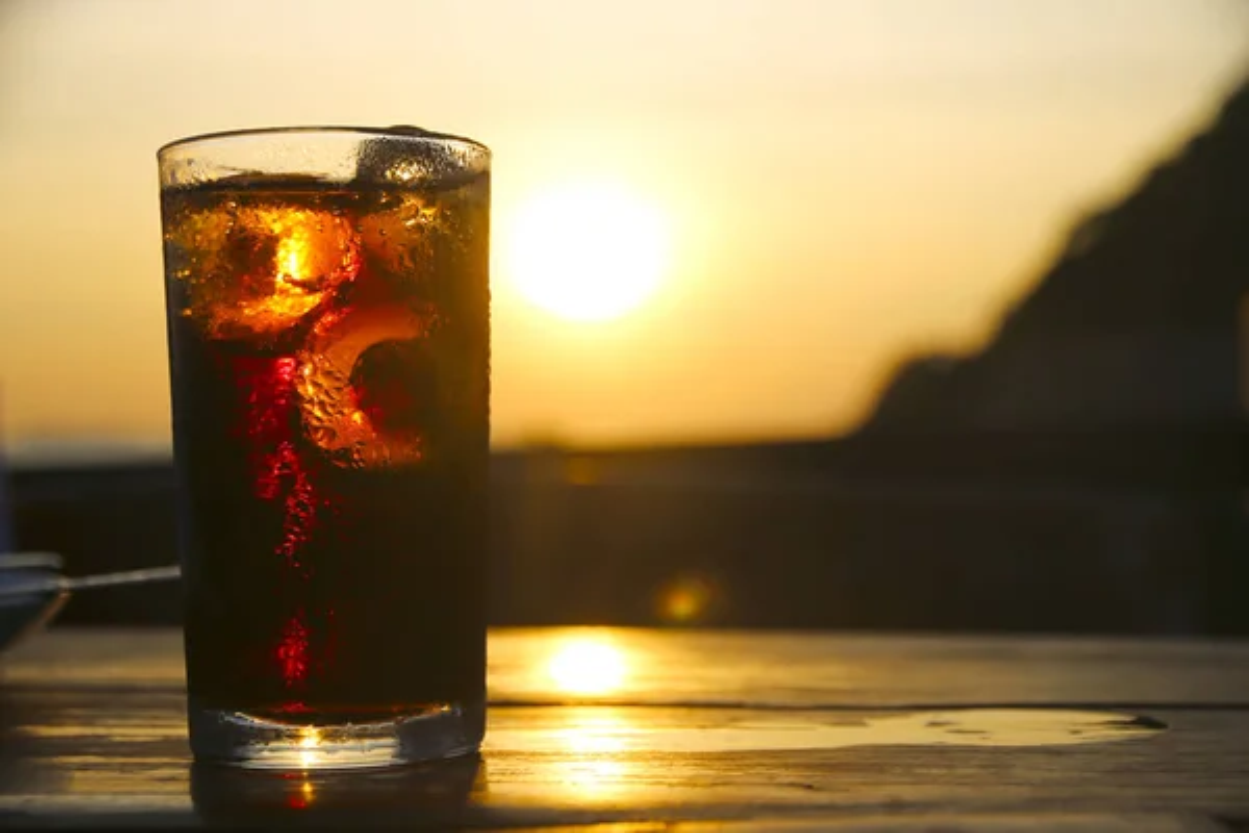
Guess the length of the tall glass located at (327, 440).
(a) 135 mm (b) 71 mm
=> (a) 135 mm
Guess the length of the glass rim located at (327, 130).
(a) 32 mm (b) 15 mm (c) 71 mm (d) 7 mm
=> (c) 71 mm
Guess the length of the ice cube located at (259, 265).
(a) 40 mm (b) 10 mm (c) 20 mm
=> (a) 40 mm
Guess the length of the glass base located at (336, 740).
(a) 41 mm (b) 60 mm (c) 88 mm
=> (b) 60 mm
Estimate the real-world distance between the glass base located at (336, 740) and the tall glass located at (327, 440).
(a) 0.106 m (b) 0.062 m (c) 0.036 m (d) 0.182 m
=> (b) 0.062 m
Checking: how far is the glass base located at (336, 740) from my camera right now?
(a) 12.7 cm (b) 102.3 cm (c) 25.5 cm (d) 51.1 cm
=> (d) 51.1 cm
